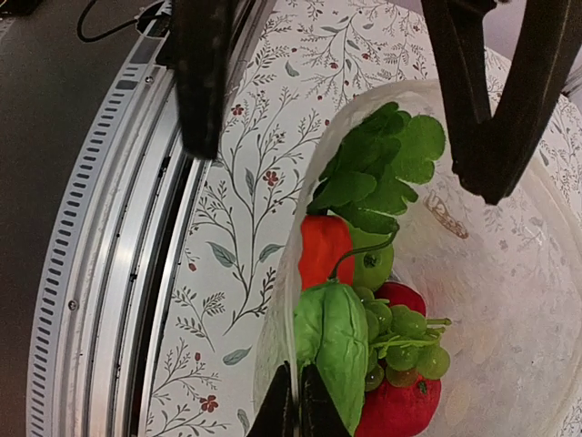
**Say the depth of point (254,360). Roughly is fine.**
27 cm

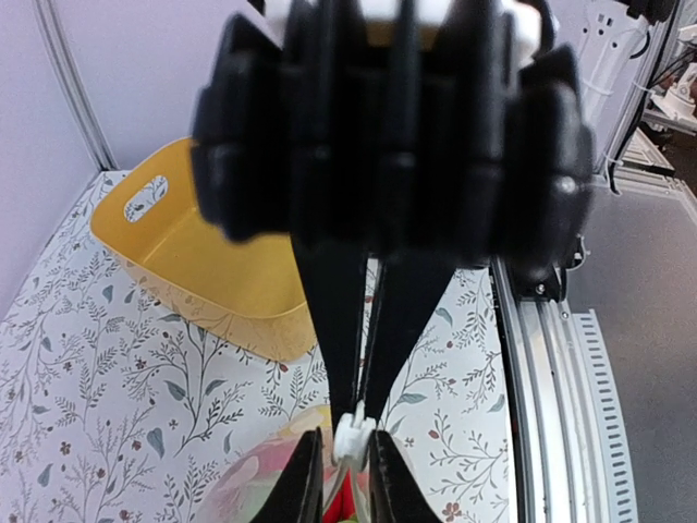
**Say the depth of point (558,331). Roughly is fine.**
39 cm

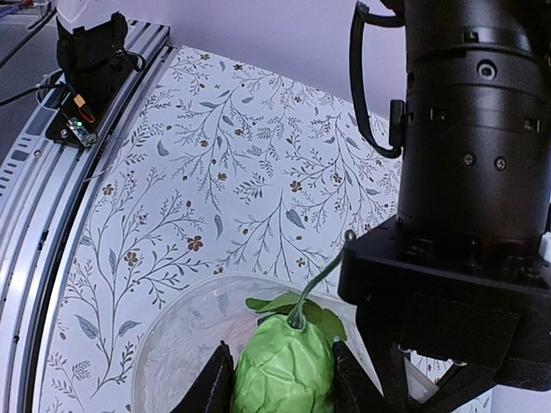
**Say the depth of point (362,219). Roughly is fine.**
43 cm

